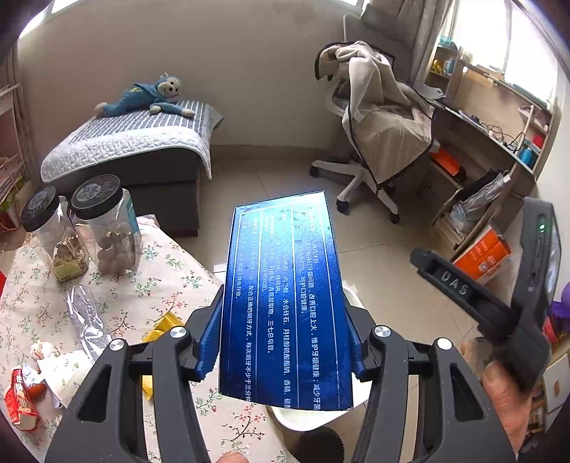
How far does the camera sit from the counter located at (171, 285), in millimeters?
343
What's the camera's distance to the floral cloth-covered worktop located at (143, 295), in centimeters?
31.1
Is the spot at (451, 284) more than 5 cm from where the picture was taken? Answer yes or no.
Yes
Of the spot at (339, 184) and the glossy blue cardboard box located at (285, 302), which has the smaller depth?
glossy blue cardboard box located at (285, 302)
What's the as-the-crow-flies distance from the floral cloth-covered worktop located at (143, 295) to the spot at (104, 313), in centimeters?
8.4
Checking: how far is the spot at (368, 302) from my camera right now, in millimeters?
718
